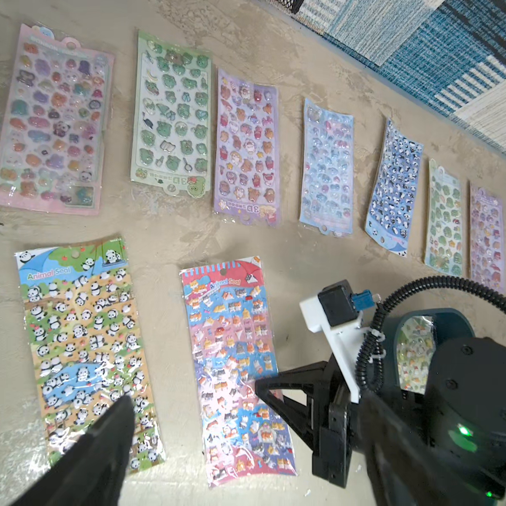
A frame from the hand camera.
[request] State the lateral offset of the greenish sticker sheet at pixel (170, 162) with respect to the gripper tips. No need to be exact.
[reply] left 10 cm
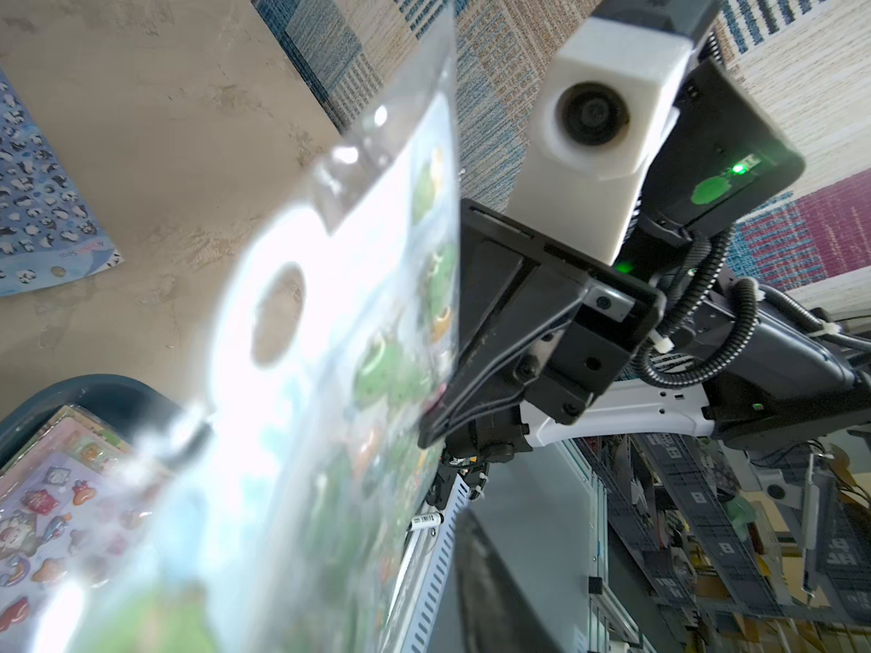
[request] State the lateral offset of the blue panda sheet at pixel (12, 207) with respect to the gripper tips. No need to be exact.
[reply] left 32 cm
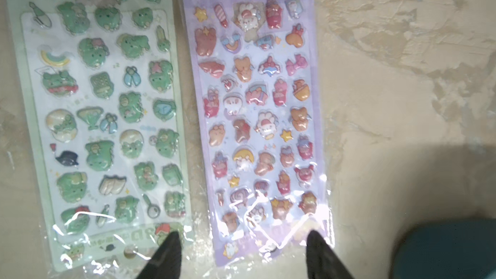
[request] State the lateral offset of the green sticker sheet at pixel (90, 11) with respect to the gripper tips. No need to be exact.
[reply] left 10 cm
